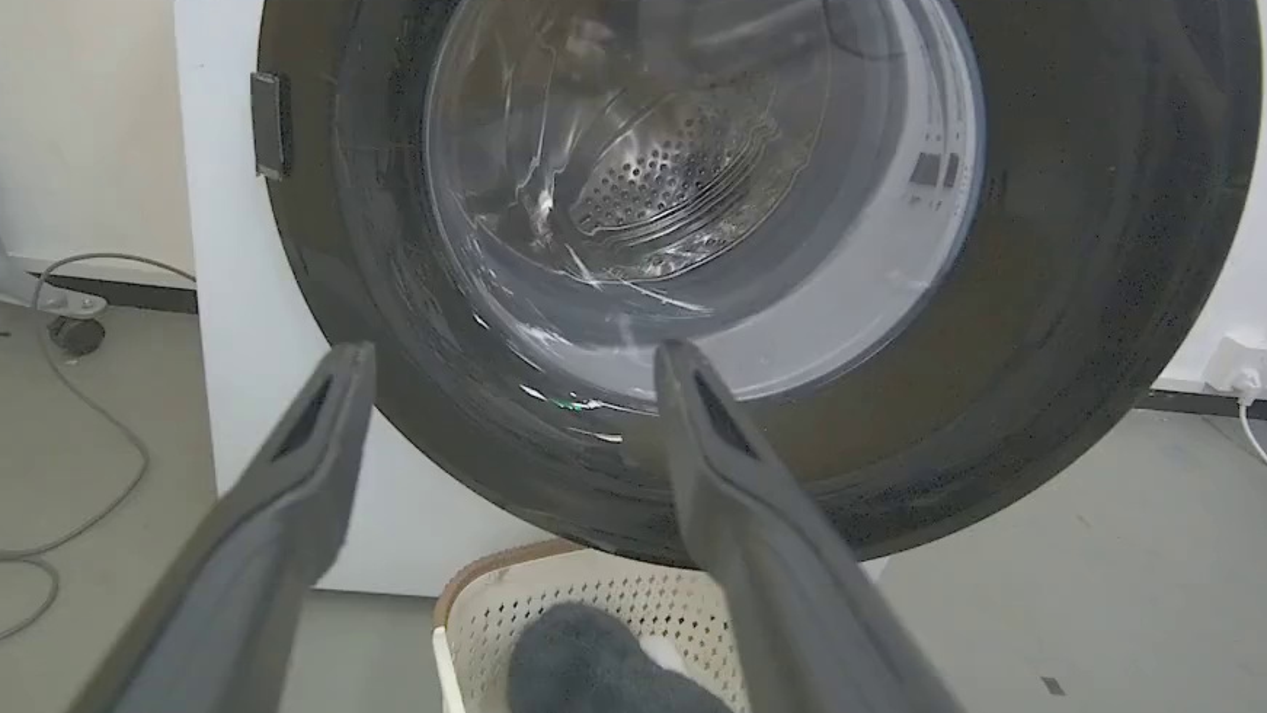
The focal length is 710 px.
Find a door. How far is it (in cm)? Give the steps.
Location: (1116, 178)
Edge pixels: (268, 190), (1248, 190)
Apparent size = 1248 − 268 = 980 px
True size ≈ 49.0 cm
Distance from the camera = focal length × true size / apparent size = 710 × 49.0 / 980 = 35.5 cm
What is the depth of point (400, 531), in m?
0.626
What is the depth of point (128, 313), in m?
1.105
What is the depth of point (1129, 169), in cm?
31.7
